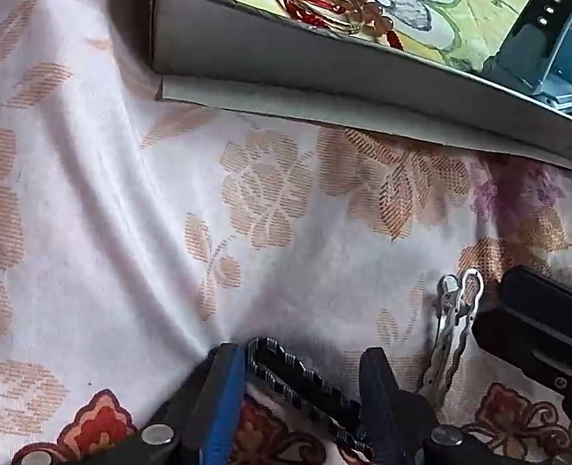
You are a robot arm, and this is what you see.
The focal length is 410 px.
Operator: Locate the shallow grey box and estimate the distance from the camera (cm). Return JSON.
Robot: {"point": [309, 58], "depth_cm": 11.4}
Operator: Does the gap between the lens and the bedsheet at x=9, y=125 exceed 5.6 cm? Return JSON.
Robot: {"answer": true}
Operator: Find the distance between the dark patterned hair clip and the camera. Report lengths in cm. Return JSON.
Robot: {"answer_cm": 10.9}
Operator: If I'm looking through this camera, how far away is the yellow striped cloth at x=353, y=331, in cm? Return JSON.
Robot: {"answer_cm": null}
Operator: In this picture, how far from the camera is the point at x=15, y=217, in cm? Return JSON.
Robot: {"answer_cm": 7.0}
